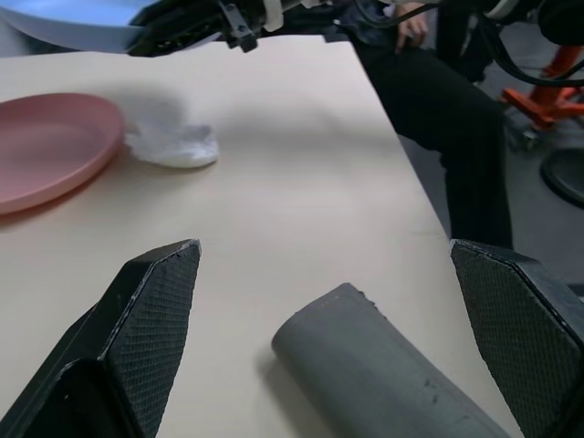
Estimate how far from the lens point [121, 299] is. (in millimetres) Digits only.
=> 65
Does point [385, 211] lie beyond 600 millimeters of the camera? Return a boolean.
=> False
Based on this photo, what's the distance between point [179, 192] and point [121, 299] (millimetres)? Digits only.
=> 256
